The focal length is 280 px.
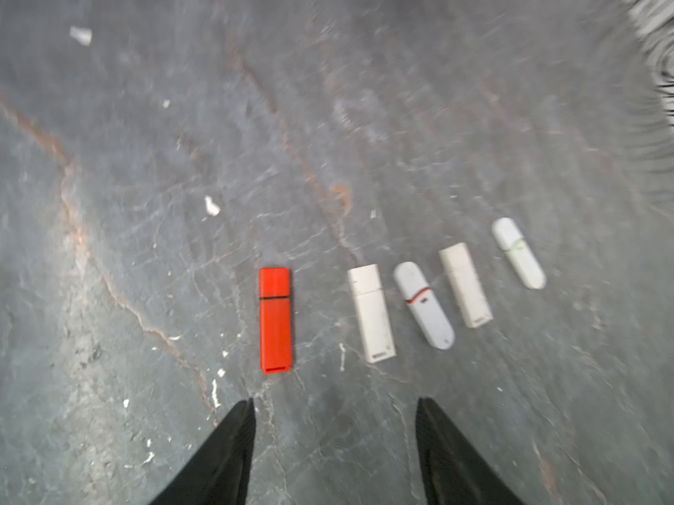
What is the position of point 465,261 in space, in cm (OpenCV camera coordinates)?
(9.5, 0.6, 20.8)

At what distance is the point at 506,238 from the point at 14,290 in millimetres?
304

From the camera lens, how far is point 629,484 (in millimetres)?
228

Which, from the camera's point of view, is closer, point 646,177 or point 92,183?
point 92,183

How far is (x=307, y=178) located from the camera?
19.0 centimetres

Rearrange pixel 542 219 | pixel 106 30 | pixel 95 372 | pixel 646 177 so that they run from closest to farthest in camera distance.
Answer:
pixel 95 372 → pixel 106 30 → pixel 542 219 → pixel 646 177

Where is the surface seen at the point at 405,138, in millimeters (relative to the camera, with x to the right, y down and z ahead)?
(54, -83, 219)

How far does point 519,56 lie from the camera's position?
0.276 metres

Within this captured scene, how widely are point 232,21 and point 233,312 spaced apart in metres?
0.183

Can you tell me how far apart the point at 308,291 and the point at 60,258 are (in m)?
0.129

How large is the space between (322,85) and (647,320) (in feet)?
1.166

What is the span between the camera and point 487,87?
0.255 meters

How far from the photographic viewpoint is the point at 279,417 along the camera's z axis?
0.161 metres

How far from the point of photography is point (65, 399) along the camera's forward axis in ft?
0.442

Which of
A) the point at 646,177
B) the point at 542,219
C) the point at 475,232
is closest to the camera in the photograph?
the point at 475,232

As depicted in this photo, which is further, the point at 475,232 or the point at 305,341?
the point at 475,232

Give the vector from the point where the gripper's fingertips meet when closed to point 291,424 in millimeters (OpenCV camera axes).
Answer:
(-26, 42, 67)

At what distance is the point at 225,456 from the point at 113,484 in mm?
118

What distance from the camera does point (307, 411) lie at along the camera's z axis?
166mm

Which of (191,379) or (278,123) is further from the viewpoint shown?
(278,123)

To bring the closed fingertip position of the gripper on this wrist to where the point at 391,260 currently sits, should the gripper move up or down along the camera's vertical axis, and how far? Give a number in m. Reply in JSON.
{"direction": "up", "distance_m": 0.045}

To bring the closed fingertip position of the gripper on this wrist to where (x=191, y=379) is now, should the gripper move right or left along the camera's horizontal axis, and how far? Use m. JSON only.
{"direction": "left", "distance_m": 0.078}

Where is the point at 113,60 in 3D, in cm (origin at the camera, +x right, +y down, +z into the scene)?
(-13.2, -10.6, 16.6)

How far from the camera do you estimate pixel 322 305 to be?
17.9 cm

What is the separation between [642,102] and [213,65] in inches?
18.09

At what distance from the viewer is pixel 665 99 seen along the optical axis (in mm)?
362

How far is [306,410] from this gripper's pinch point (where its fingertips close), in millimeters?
81
